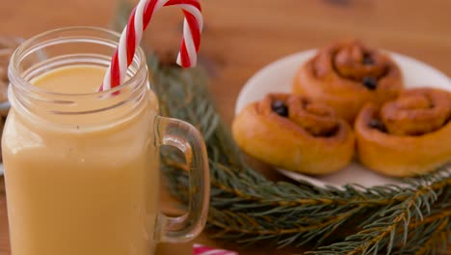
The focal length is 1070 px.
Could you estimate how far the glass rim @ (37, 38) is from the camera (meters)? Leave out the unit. 0.544
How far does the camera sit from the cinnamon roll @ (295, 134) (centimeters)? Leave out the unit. 65.9
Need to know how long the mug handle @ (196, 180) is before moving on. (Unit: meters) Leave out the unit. 0.064
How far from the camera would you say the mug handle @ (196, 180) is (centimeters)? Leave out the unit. 58.1
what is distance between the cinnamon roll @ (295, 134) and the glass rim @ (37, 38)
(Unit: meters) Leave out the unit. 0.187
